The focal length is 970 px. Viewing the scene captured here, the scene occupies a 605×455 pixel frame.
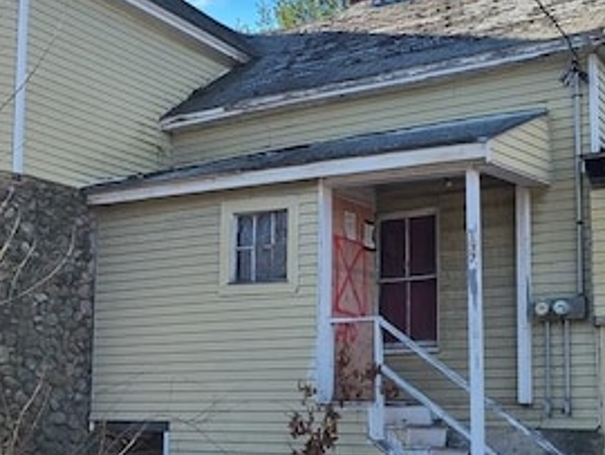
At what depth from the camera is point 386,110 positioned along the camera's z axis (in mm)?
11875

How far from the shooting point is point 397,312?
37.7 ft

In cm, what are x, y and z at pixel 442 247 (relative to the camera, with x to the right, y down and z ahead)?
(164, 24, 1128)

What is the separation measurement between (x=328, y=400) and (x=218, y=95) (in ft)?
18.6

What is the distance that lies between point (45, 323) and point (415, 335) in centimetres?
444

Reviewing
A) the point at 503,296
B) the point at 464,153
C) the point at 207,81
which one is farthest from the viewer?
the point at 207,81

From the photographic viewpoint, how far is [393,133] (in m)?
11.1

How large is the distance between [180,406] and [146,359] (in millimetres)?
818

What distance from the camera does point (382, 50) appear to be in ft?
43.1

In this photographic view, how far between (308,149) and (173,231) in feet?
6.46

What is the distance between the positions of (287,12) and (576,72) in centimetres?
1712

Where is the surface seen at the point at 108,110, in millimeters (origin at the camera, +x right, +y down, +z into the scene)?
(-2546, -1517, 12940)

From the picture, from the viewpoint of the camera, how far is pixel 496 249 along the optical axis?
10791 mm

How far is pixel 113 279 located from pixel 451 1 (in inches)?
252

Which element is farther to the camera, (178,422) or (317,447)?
(178,422)

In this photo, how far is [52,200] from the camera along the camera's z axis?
11.9 m

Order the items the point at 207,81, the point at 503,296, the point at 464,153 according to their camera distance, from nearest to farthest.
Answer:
the point at 464,153
the point at 503,296
the point at 207,81

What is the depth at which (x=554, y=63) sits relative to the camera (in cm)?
1074

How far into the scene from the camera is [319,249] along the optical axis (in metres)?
10.2

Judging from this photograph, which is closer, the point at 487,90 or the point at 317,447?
the point at 317,447

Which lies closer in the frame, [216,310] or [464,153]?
[464,153]

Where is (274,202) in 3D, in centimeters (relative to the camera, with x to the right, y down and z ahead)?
(-30, -26, 1066)

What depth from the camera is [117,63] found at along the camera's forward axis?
43.4ft
